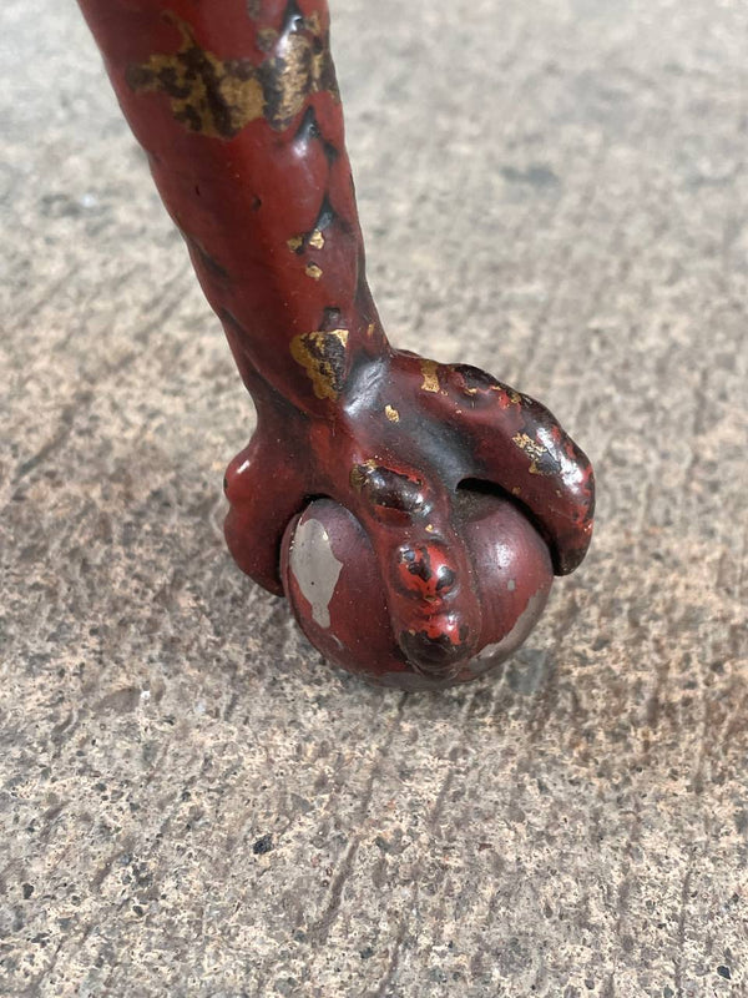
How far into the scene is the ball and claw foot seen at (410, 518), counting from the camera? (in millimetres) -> 271mm.
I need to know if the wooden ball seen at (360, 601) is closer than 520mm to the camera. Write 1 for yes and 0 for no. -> 1
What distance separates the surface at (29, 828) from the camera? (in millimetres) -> 284mm.
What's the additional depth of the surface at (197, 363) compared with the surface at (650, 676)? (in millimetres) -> 70mm.
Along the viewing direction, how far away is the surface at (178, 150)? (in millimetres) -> 245mm.
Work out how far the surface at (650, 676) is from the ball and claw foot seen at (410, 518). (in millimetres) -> 64mm.
